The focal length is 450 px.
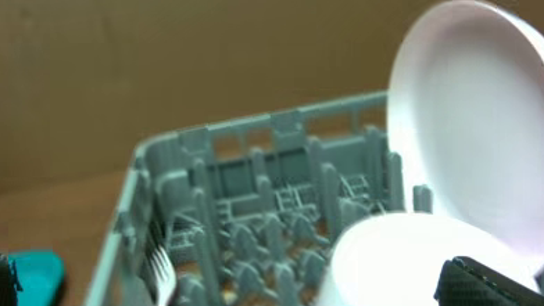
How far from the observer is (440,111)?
13.98 inches

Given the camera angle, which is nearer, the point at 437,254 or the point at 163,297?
the point at 437,254

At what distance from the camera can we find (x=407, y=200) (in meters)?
0.380

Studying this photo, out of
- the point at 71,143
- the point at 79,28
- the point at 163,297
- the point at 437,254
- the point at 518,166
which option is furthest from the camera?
the point at 71,143

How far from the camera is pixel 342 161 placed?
476 millimetres

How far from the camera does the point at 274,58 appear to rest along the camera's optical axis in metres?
0.599

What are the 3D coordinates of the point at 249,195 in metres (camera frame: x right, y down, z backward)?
(-0.025, 0.045, -0.483)

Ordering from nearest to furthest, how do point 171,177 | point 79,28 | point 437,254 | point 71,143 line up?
1. point 437,254
2. point 171,177
3. point 79,28
4. point 71,143

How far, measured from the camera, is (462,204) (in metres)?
0.338

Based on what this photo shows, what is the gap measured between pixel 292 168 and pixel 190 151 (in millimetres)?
107

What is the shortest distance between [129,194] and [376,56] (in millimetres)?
397

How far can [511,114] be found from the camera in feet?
0.936

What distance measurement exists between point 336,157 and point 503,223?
19.4cm

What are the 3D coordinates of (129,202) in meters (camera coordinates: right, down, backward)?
(-0.112, 0.039, -0.348)

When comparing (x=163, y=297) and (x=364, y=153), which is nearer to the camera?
(x=163, y=297)

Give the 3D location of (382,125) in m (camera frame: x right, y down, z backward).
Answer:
(0.112, -0.029, -0.474)

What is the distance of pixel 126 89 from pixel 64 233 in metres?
0.203

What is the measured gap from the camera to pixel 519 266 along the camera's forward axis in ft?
0.794

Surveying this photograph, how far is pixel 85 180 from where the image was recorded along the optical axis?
0.625 m

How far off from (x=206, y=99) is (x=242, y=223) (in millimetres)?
224

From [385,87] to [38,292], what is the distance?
1.602ft

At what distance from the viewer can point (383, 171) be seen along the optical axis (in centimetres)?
44.5

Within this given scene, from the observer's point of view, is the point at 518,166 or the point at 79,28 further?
the point at 79,28
